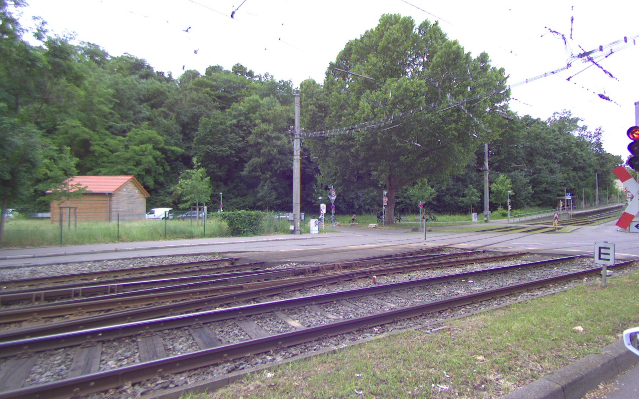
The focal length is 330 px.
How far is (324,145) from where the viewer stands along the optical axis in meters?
39.0

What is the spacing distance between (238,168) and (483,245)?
155 ft

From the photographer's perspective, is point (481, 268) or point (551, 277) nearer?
point (551, 277)

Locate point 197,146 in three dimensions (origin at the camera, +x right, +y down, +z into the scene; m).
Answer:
(-20.34, -8.75, 53.39)

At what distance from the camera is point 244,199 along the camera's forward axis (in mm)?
54066

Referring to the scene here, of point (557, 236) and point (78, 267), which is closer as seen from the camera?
point (78, 267)

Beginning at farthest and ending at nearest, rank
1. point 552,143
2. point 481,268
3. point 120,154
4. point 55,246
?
point 552,143
point 120,154
point 55,246
point 481,268

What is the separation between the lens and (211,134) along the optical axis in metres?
50.9

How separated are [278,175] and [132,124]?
2544 cm

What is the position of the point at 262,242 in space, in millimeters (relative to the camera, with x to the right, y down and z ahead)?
(-3160, 2080, 17378)

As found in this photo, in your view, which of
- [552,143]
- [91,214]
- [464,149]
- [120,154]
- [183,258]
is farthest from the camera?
[552,143]

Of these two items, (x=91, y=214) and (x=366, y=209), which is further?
(x=366, y=209)

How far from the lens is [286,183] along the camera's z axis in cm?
5839

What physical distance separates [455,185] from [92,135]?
2374 inches

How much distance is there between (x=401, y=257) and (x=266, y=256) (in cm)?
473

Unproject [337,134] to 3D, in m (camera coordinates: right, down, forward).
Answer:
(1.58, -6.59, 33.49)

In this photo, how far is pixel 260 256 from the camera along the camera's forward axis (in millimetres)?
10926

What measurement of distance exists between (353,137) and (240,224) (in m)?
14.1

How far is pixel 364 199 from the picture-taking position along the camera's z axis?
196 ft

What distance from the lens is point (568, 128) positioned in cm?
7867

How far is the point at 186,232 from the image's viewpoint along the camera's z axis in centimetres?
2128

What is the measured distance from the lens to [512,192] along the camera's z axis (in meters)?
57.8

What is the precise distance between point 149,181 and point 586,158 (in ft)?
289
